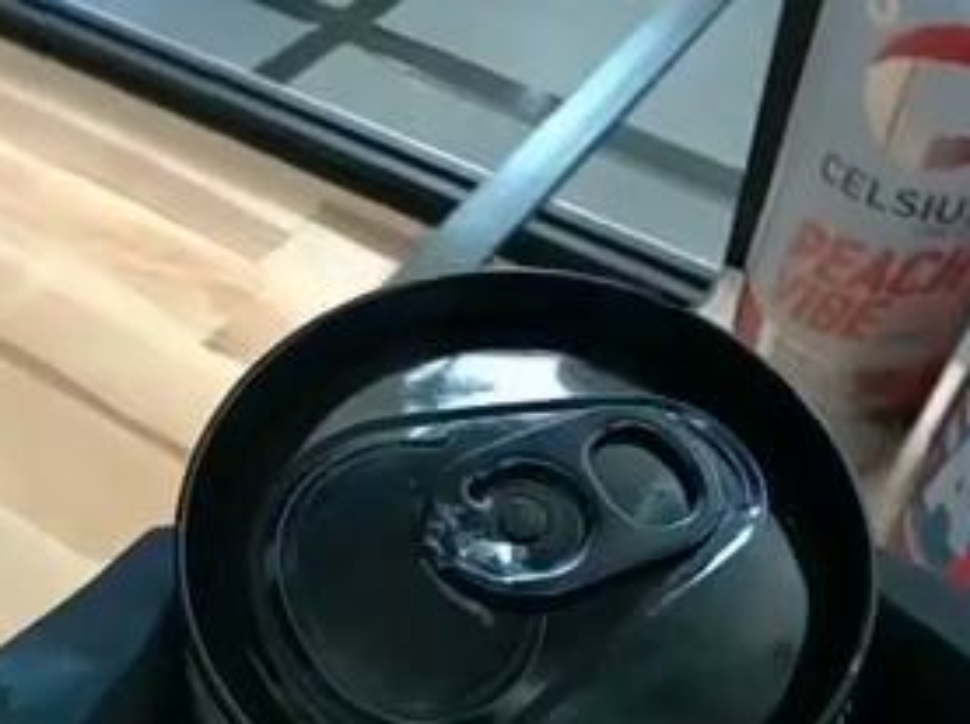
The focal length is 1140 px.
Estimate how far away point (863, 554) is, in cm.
9.0
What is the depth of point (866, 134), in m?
0.23
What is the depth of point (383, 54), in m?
1.94
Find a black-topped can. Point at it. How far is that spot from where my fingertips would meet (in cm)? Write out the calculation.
Where the fingertips would meet: at (543, 591), depth ≈ 10.9 cm
Black-topped can: at (527, 547), depth ≈ 8.8 cm
Ahead = object depth - fingertip depth = 8.8 - 10.9 = -2.1 cm
Right of the fingertips ≈ -0.3 cm
Down from the fingertips ≈ -0.7 cm
Straight-line distance = sqrt(ahead^2 + right^2 + down^2) = sqrt((-2.1)^2 + (-0.3)^2 + (-0.7)^2) = 2.2 cm
